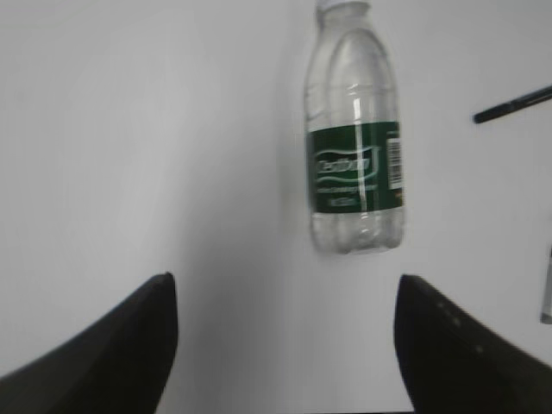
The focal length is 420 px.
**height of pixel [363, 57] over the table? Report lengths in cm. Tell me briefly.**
Relative to the table, the height of pixel [363, 57] is 4.6 cm.

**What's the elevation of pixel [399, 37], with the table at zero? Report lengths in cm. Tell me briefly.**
Pixel [399, 37] is 0.0 cm above the table.

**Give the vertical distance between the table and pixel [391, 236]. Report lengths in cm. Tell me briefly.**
Relative to the table, the height of pixel [391, 236] is 4.2 cm.

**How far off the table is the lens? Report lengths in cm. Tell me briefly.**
The camera is 29.4 cm above the table.

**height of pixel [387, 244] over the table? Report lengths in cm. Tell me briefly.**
Pixel [387, 244] is 3.9 cm above the table.

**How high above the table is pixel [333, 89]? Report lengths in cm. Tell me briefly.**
Relative to the table, the height of pixel [333, 89] is 4.4 cm.

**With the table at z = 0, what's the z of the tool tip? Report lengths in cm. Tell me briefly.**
The fingertips are 17.8 cm off the table.

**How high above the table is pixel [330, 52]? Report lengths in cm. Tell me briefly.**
Relative to the table, the height of pixel [330, 52] is 3.0 cm.

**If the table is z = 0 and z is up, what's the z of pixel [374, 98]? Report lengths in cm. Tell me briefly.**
Measured up from the table, pixel [374, 98] is at 5.0 cm.

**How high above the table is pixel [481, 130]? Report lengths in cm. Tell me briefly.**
Measured up from the table, pixel [481, 130] is at 0.0 cm.

